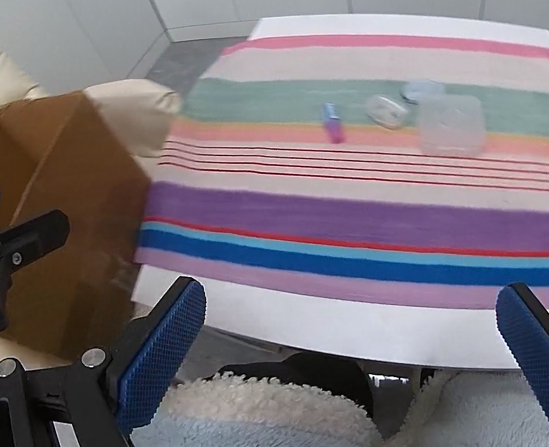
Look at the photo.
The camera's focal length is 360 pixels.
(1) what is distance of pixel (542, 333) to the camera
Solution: Pixel (542, 333) sits about 6.9 cm away.
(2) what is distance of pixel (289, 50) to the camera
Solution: Pixel (289, 50) sits about 53.6 cm away.
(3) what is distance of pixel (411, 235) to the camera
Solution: Pixel (411, 235) sits about 34.9 cm away.
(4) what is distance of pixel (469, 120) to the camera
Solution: Pixel (469, 120) sits about 36.8 cm away.
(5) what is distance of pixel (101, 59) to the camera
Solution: Pixel (101, 59) sits about 120.7 cm away.
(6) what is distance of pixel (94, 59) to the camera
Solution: Pixel (94, 59) sits about 117.8 cm away.
